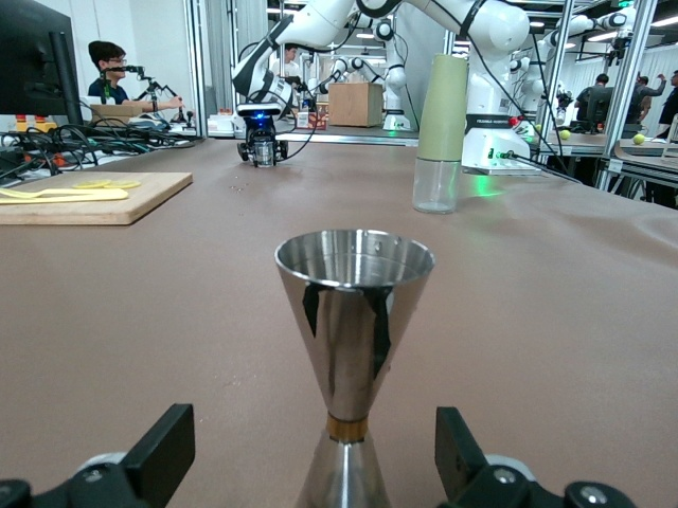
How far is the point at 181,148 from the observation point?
142.5 centimetres

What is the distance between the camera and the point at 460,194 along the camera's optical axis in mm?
823

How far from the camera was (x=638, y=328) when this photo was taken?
0.323m

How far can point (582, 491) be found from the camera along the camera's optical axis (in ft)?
0.314

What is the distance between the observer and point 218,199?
0.697m

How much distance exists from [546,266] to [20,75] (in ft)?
4.618

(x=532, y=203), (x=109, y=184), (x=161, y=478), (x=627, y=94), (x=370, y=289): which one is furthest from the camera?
(x=627, y=94)

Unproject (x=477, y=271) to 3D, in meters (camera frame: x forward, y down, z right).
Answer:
(0.429, 0.014, 0.140)

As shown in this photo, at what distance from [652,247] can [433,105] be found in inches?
13.94

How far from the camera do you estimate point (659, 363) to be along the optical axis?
0.911 ft

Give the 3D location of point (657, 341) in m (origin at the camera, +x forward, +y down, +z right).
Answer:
(0.305, 0.062, 0.236)

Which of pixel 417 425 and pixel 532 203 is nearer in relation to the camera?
pixel 417 425

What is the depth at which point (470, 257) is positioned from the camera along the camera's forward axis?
46.7cm

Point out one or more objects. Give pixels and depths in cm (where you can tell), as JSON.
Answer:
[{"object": "green-sleeved clear bottle", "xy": [440, 133]}, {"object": "shiny steel double-cone jigger", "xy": [353, 349], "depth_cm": 11.5}, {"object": "brown bench", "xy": [158, 307], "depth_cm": 32.9}, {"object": "wooden cutting board", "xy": [119, 210], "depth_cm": 54.0}]

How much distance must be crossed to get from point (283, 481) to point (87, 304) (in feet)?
0.797

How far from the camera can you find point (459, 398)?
0.237m

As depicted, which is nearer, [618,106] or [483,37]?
[483,37]

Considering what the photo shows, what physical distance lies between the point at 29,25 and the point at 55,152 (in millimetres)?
443
